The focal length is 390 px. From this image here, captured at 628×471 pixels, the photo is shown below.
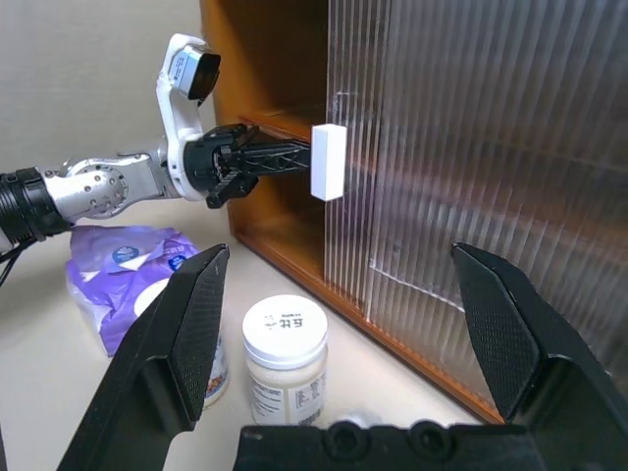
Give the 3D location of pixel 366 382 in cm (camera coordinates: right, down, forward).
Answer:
(4.2, 10.8, 28.3)

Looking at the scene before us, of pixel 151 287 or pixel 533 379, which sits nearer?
pixel 533 379

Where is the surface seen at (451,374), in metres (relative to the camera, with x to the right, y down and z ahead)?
(0.096, 0.094, 0.260)

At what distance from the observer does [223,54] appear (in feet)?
1.117

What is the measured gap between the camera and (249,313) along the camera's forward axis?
229mm

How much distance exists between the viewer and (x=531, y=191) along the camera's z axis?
18.4 centimetres

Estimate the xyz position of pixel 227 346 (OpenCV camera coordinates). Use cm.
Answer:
(-6.6, 9.0, 31.3)

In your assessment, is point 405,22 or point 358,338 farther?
point 358,338

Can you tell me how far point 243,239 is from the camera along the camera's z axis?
43.4 cm

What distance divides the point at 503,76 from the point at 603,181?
6.3cm

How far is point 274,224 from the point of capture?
17.71 inches

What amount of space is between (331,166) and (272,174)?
61mm

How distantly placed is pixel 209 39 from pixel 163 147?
100mm

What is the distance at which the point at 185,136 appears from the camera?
0.327 metres

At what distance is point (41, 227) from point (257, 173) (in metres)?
0.179

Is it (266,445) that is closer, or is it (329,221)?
(266,445)

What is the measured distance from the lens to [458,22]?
18.1 cm

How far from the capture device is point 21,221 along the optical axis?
296 mm

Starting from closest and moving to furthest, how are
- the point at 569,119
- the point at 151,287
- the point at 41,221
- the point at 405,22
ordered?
the point at 569,119 → the point at 405,22 → the point at 151,287 → the point at 41,221

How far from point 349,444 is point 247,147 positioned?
27.5cm

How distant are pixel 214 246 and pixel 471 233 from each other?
6.26 inches

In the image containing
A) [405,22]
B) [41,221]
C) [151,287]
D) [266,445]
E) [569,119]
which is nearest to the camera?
[266,445]

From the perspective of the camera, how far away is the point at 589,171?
0.163 meters
